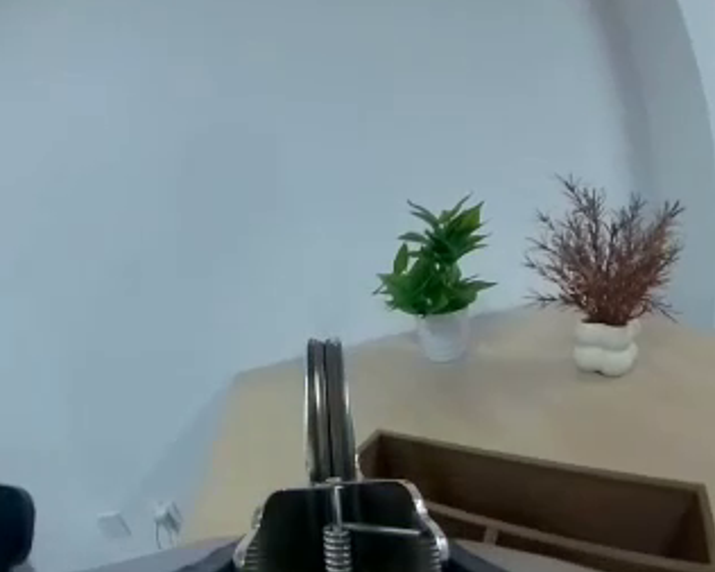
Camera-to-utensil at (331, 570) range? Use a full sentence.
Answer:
The camera sees the utensil at (331, 570) at a depth of 7.7 cm.
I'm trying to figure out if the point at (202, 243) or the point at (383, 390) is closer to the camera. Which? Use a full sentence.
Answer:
Of the point at (202, 243) and the point at (383, 390), the one in front from the camera's view is the point at (383, 390).
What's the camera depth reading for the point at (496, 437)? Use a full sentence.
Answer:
The camera is separated from the point at (496, 437) by 35.2 cm.
